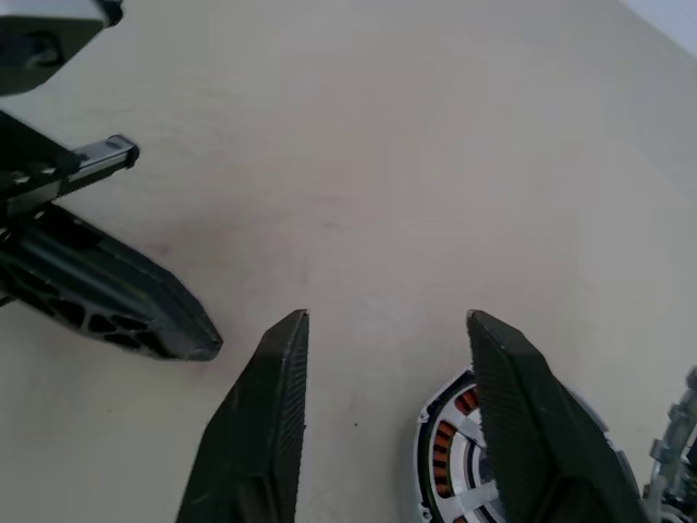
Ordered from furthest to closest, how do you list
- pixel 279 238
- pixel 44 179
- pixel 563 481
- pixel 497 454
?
1. pixel 279 238
2. pixel 44 179
3. pixel 497 454
4. pixel 563 481

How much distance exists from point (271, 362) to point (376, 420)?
0.112m

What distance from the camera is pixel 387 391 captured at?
0.602 feet

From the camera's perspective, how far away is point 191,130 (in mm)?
266

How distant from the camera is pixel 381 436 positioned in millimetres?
172

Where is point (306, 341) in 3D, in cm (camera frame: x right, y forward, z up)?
(-0.8, 10.0, -1.9)

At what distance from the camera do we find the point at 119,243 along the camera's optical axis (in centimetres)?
13.9

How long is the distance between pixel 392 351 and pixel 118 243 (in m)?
0.122

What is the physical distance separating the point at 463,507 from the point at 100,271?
0.141m

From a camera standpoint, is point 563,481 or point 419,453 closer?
point 563,481

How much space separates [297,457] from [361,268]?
14.9 centimetres

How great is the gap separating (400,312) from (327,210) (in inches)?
2.89

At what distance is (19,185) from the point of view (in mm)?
124

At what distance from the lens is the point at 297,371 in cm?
8.5

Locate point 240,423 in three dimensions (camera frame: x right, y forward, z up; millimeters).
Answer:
(-16, 66, -26)

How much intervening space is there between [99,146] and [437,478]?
0.567ft

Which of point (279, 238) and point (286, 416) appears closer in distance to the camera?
point (286, 416)

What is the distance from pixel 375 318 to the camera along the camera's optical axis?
0.206 metres

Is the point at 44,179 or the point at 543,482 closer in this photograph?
the point at 543,482

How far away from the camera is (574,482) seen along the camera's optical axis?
5.8cm

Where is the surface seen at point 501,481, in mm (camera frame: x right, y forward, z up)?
(29, 76, -40)

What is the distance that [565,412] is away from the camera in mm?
67

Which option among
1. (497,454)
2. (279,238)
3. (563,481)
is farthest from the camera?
(279,238)
